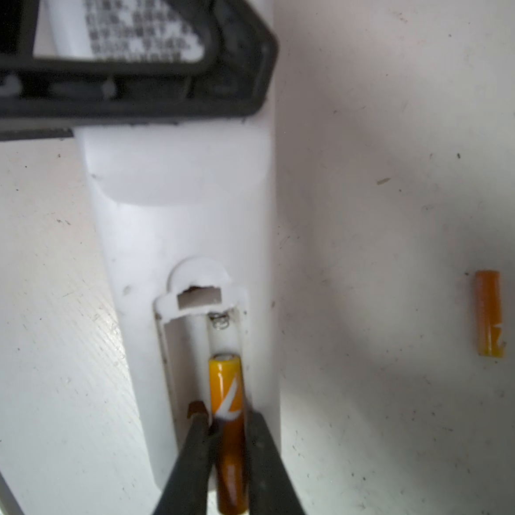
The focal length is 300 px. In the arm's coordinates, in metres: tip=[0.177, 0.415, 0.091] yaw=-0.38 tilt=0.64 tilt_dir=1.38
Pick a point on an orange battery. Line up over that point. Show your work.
Orange battery: pixel (226, 393)
Where the gripper would land: (225, 428)
Offset right in the image: about 0.001 m
Offset up in the image: about 0.012 m
Image right, in the arm's axes = (cos(yaw), sin(yaw)) = (cos(-0.38), sin(-0.38)) = (0.929, -0.371)
Image up, in the arm's axes = (-sin(yaw), cos(yaw)) = (0.371, 0.929)
Move = offset right * image right + offset up * image up = 0.001 * (0.929, -0.371) + 0.012 * (0.371, 0.929) = (0.005, 0.011) m
New position = tip + move = (0.177, 0.415) + (0.005, 0.011) = (0.182, 0.426) m
Distance to move = sqrt(0.005^2 + 0.011^2) = 0.012 m
Lined up before moving (within 0.02 m)? 0.012 < 0.02, so yes
